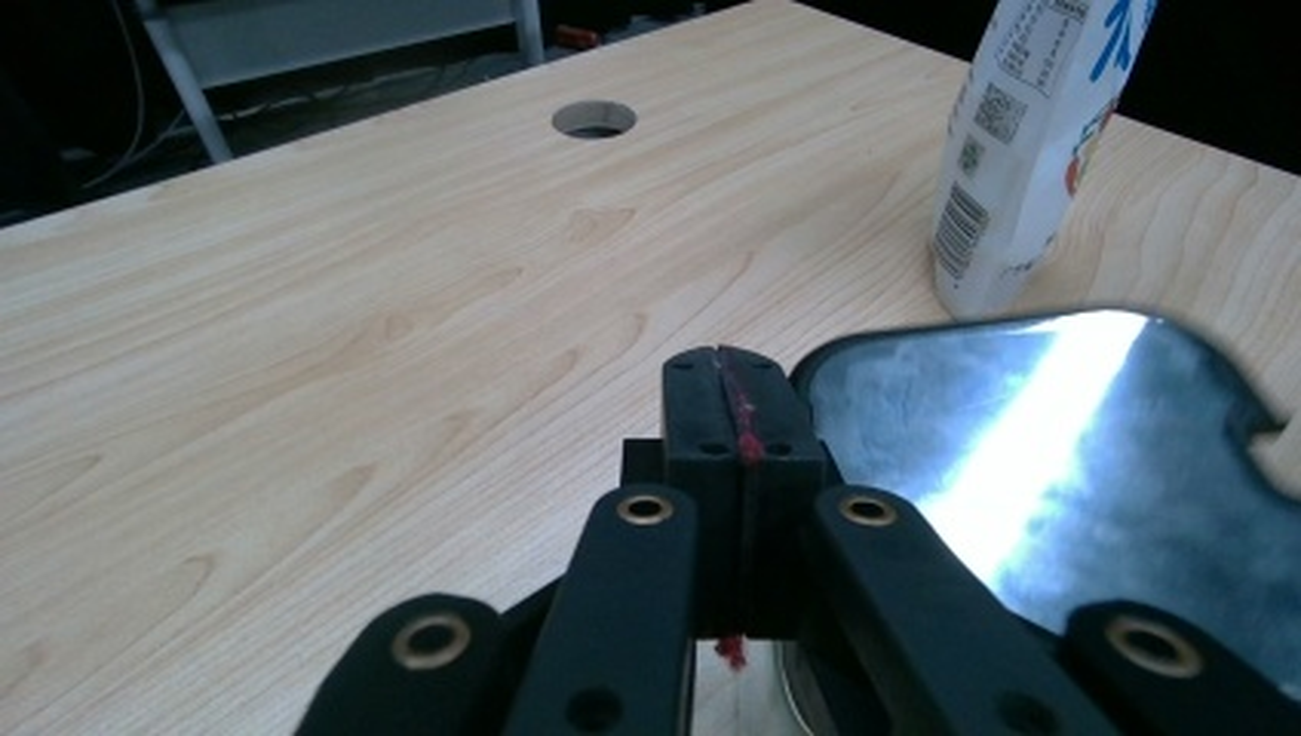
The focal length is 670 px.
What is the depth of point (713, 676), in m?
0.174
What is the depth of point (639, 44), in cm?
46.8
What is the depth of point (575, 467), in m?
0.220
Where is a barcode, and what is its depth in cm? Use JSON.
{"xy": [965, 222], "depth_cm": 25.6}
